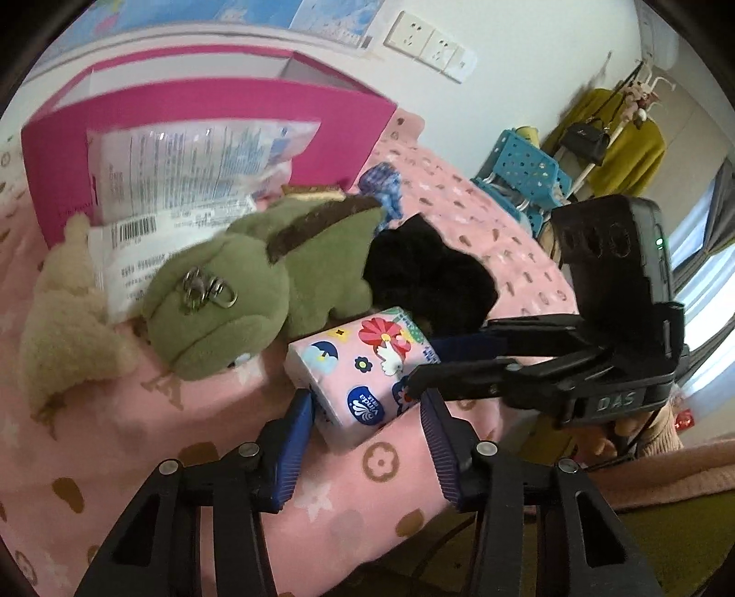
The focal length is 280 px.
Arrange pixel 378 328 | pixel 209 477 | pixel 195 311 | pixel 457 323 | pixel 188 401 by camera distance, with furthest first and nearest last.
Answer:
1. pixel 457 323
2. pixel 378 328
3. pixel 188 401
4. pixel 195 311
5. pixel 209 477

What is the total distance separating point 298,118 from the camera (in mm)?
163

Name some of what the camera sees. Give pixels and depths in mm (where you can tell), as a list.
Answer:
- open pink box [207,110]: 115 mm
- clear printed plastic packet [198,170]
- beige plush [65,331]

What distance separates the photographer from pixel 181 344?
8.5 cm

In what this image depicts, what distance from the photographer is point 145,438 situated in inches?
3.54

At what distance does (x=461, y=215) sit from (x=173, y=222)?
13.32 inches

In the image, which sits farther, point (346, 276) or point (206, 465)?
point (346, 276)

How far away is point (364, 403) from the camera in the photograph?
11.9 centimetres

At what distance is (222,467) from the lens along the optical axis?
0.066 metres

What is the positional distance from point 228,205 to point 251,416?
0.447 feet

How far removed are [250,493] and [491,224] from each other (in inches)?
16.92

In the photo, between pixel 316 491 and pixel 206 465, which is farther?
pixel 316 491

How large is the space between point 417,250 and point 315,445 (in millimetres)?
135

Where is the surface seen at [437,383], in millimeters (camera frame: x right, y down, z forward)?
(31, 28, 125)

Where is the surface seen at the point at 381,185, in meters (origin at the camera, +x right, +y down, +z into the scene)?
(0.010, -0.105, 0.201)

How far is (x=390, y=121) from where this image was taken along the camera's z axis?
462 millimetres

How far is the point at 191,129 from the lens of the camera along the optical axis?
10.9cm

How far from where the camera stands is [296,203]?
0.434 feet
